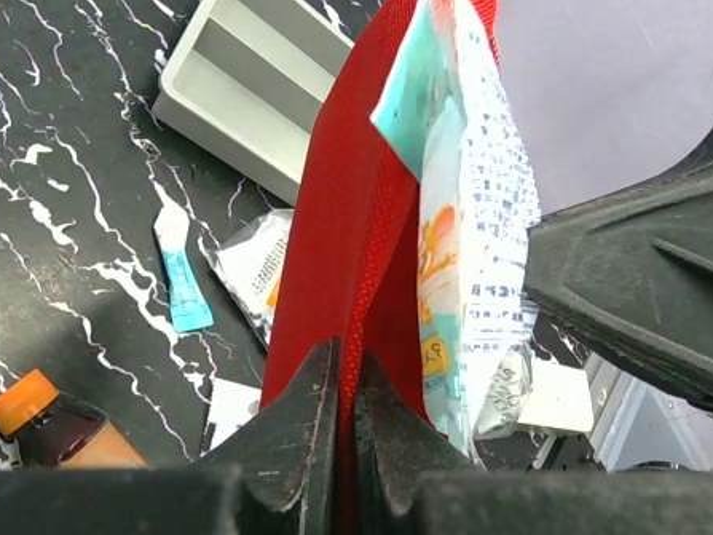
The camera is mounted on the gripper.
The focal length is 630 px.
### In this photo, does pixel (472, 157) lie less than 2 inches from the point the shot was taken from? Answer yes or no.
No

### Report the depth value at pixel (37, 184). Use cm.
34 centimeters

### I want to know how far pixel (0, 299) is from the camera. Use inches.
12 inches

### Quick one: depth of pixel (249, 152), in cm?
39 centimeters

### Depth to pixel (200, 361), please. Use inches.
14 inches

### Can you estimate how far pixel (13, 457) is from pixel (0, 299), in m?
0.08 meters

